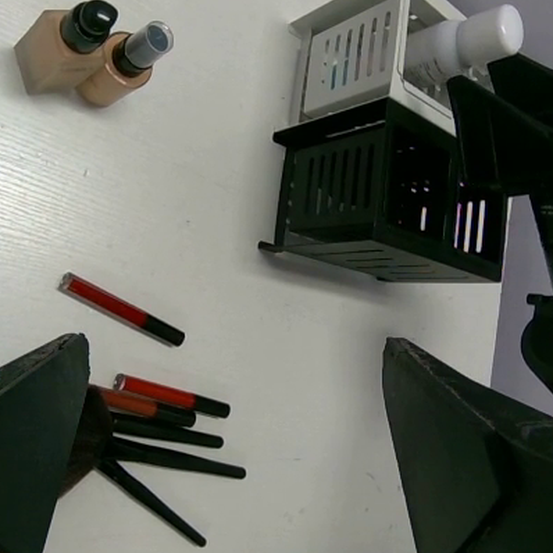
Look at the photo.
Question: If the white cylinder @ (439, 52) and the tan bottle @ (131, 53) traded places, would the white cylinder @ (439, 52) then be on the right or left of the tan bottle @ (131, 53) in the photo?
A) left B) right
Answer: A)

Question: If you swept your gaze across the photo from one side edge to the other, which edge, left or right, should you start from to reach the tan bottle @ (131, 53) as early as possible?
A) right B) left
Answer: B)

